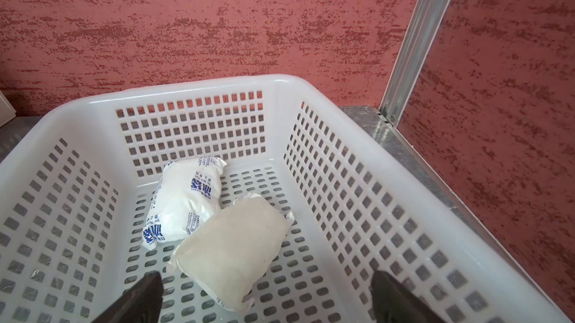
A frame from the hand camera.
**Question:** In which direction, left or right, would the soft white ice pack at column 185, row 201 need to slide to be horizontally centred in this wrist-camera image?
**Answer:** right

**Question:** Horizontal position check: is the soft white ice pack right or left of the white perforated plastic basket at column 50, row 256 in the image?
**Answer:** right

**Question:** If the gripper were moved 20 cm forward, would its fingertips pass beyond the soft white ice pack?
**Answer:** yes

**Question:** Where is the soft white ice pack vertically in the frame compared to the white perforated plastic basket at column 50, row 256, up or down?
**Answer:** up

